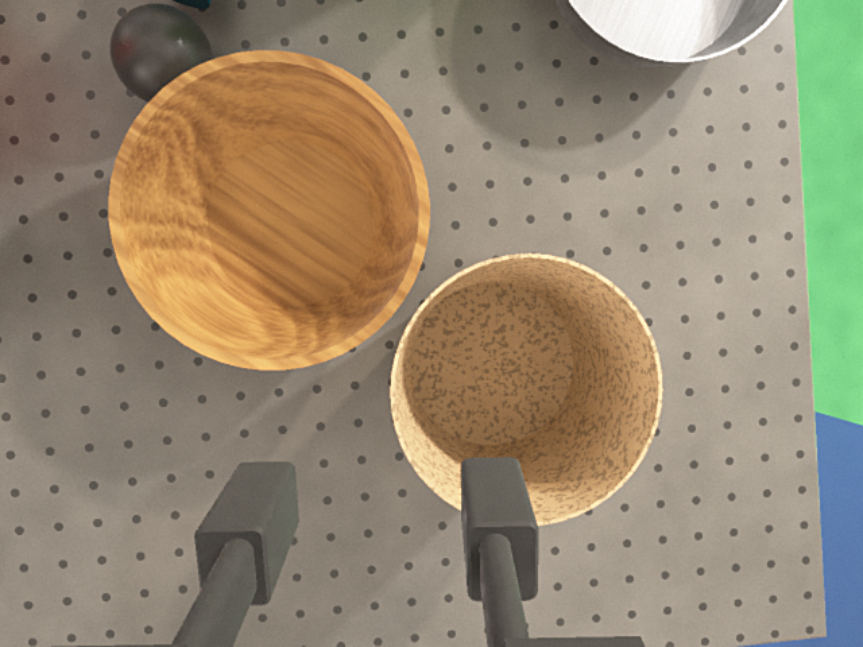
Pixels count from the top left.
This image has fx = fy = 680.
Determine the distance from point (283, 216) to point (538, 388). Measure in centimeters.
15.1
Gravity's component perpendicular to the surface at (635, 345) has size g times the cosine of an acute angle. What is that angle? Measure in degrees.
86
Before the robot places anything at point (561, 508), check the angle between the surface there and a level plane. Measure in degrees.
86
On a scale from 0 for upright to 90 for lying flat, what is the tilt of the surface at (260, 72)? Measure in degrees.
11
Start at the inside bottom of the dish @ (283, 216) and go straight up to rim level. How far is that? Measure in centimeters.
5.3
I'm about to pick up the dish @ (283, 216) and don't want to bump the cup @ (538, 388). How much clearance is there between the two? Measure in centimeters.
0.8
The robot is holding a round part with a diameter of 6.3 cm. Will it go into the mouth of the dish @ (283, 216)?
yep
